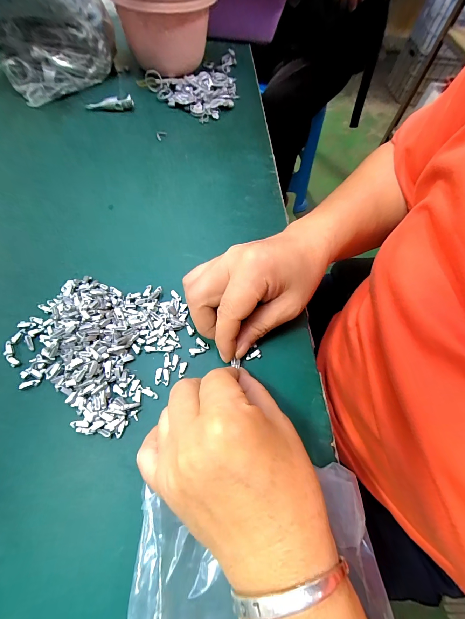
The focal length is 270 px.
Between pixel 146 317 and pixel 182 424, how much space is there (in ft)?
0.358

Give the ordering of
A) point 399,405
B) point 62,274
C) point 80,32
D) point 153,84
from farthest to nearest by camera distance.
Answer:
1. point 153,84
2. point 80,32
3. point 62,274
4. point 399,405

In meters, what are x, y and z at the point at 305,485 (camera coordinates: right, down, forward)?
(0.034, 0.083, 0.125)

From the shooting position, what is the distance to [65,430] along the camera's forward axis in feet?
0.594

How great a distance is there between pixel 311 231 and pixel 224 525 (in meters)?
0.203

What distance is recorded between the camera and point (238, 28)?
0.469 meters

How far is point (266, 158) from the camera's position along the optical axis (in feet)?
1.138

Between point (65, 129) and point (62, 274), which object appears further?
point (65, 129)

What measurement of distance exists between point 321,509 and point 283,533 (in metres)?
0.022

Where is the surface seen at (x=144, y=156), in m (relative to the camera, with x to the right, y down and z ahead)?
(-0.113, -0.195, 0.339)

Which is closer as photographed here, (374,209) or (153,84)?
(374,209)

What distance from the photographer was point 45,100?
1.187 feet

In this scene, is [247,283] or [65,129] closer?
[247,283]

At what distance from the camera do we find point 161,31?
14.41 inches

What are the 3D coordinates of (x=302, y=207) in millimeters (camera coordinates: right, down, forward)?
(350, -514, 1340)

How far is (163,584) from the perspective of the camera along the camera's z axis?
0.146m

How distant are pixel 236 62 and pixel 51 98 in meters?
0.304

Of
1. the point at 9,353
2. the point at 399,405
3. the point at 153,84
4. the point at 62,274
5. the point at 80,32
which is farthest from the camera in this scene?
the point at 153,84

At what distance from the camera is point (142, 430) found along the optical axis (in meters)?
0.186

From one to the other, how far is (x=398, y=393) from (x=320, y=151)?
1601 millimetres

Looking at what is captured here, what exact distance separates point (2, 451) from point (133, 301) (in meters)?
0.131

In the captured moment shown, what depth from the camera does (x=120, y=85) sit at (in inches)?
15.95

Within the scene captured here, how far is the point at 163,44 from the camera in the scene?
0.387m
